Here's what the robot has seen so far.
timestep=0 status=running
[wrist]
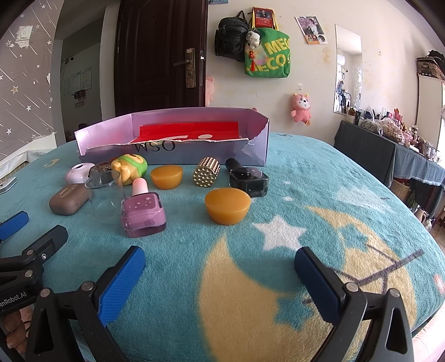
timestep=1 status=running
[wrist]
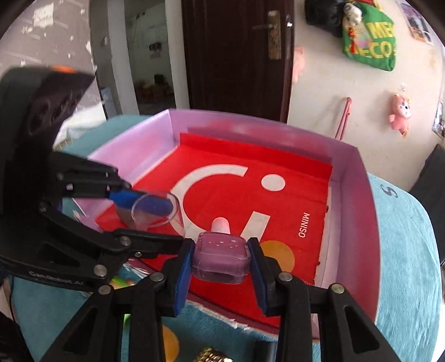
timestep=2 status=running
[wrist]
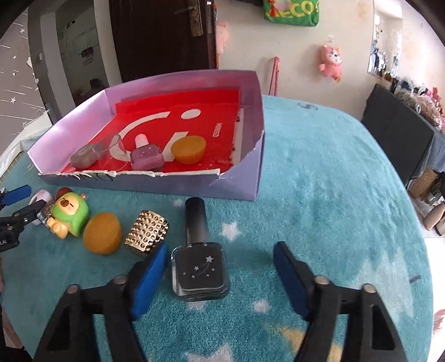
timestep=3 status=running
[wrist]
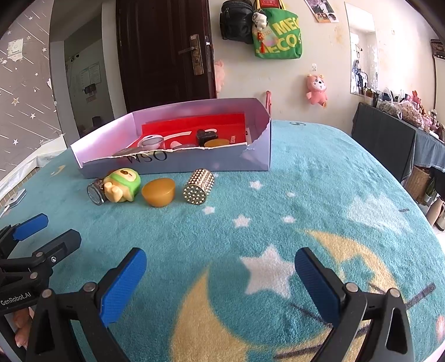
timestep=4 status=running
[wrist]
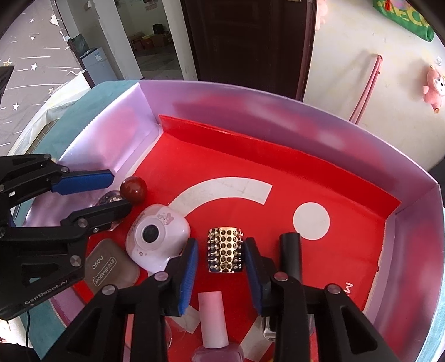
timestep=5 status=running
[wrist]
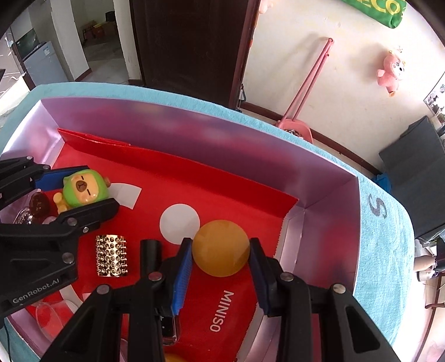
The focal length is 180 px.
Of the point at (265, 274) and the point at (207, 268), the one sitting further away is the point at (207, 268).
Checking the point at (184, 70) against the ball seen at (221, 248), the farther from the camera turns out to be the point at (184, 70).
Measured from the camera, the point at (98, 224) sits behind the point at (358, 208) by 2.3 cm.
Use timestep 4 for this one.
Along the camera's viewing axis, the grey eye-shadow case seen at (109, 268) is 10.5 cm out.
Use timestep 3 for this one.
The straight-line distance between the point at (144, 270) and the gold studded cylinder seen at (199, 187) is 8.9 cm.
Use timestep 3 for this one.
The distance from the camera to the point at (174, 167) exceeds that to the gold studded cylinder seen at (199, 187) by 5.9 cm.
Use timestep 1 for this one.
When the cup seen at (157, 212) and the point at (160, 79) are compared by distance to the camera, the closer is the cup seen at (157, 212).
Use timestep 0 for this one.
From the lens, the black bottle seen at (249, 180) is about 16.6 cm away.
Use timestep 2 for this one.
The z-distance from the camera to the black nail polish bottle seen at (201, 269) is 9.3 cm.
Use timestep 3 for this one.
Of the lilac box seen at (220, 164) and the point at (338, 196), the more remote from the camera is the lilac box seen at (220, 164).
